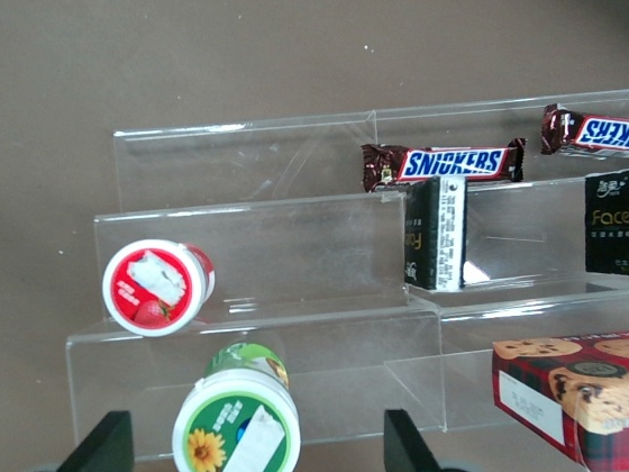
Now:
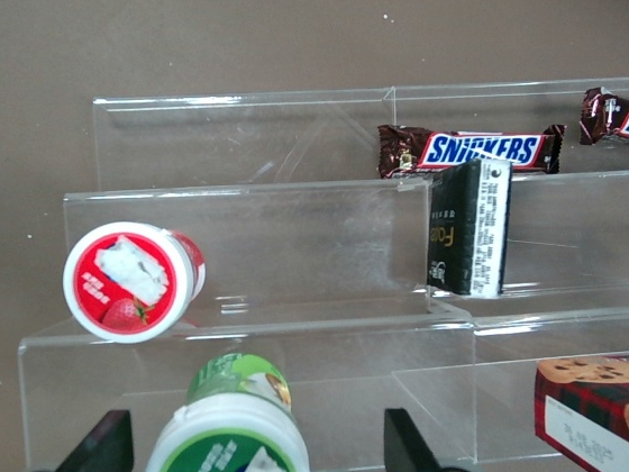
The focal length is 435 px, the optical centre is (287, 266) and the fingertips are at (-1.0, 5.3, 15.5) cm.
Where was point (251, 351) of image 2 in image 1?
[254, 341]
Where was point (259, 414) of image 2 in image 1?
[259, 382]
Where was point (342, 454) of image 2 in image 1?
[332, 425]
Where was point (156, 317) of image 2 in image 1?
[177, 315]
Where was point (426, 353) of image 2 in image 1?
[399, 339]
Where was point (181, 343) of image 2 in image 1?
[197, 336]
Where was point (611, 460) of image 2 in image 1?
[542, 416]
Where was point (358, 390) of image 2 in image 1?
[345, 371]
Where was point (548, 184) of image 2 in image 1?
[509, 192]
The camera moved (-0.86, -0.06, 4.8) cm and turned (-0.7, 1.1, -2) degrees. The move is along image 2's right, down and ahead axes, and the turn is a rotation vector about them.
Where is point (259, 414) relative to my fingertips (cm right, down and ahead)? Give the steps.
Same point in image 1: (259, 382)
Lens distortion: small
Corrected for the turn = (259, 382) rotated by (0.7, -1.1, 2) degrees = (247, 375)
Shift in y = 375 − 414 = -39 px
Pixels from centre = 375 − 266 = 109 px
Depth = (focal length × move down − pixels from centre × move ahead) ÷ shift = (435 × (-0.06) − 109 × 4.8) ÷ (-39) = (-26.1 − 523.2) ÷ (-39) = -549.3 ÷ (-39) = 14.1 cm
Right of the camera = (x − centre x) × depth ÷ focal length = (259 − 287) × 14.1 ÷ 435 = -0.9 cm
Down from the camera = (y − centre y) × depth ÷ focal length = (414 − 266) × 14.1 ÷ 435 = 4.8 cm
Offset = (right, down, depth) − fingertips = (-0.9, 4.8, 14.1) − (-1.0, 5.3, 15.5) = (0.1, -0.5, -1.4) cm
Between the fingers? yes
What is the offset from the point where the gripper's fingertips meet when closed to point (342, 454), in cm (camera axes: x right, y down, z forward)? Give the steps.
Same point in image 1: (332, 425)
Lens distortion: small
Corrected for the turn = (332, 425) rotated by (0.7, -1.1, 2) degrees = (318, 420)
Shift in y = 420 − 454 = -34 px
Pixels from centre = 420 − 266 = 154 px
Depth = (focal length × move down − pixels from centre × move ahead) ÷ shift = (435 × (-0.06) − 154 × 4.8) ÷ (-34) = (-26.1 − 739.2) ÷ (-34) = -765.3 ÷ (-34) = 22.5 cm
Right of the camera = (x − centre x) × depth ÷ focal length = (342 − 287) × 22.5 ÷ 435 = 2.8 cm
Down from the camera = (y − centre y) × depth ÷ focal length = (454 − 266) × 22.5 ÷ 435 = 9.7 cm
Offset = (right, down, depth) − fingertips = (2.8, 9.7, 22.5) − (-1.0, 5.3, 15.5) = (3.8, 4.4, 7.0) cm
Between the fingers? no
